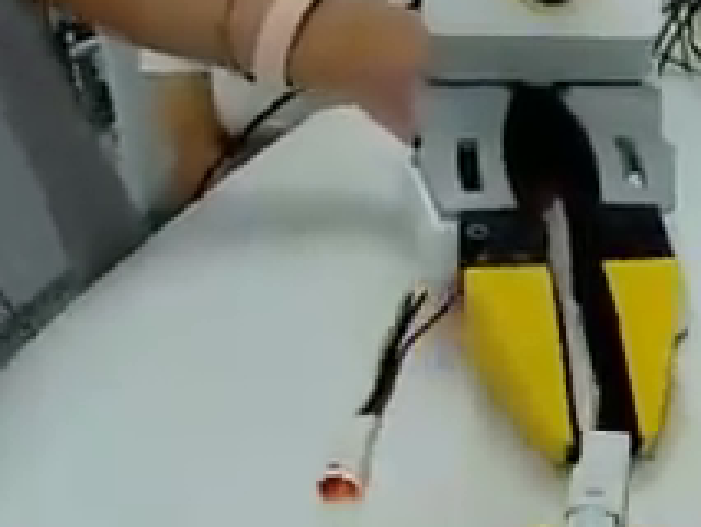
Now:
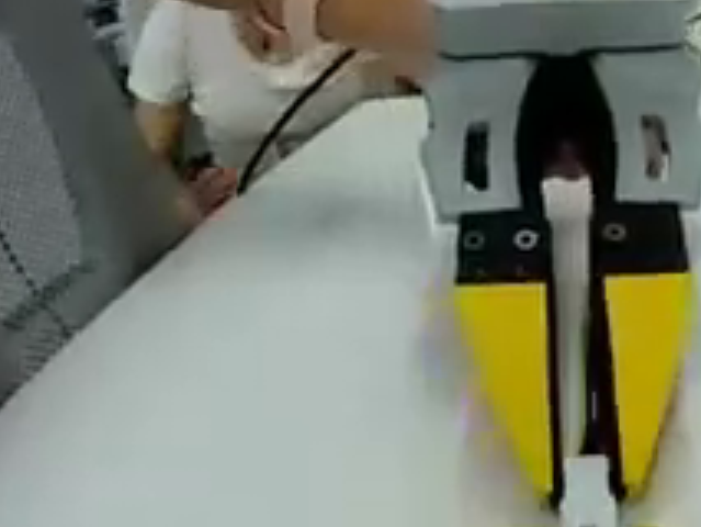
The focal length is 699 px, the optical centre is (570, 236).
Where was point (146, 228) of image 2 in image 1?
[105, 229]
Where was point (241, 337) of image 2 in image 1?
[186, 331]
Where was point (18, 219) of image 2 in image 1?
out of view
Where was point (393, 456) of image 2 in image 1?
[303, 428]
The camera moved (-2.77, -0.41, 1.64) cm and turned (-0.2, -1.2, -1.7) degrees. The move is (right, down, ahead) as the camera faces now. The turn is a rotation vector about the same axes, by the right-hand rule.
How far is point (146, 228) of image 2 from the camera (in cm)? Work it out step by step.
In image 1: (105, 229)
Lens distortion: too large to triangulate
Depth ~ 28.3 cm
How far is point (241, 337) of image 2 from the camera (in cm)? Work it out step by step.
In image 1: (186, 331)
Lens distortion: too large to triangulate
Depth ~ 21.6 cm
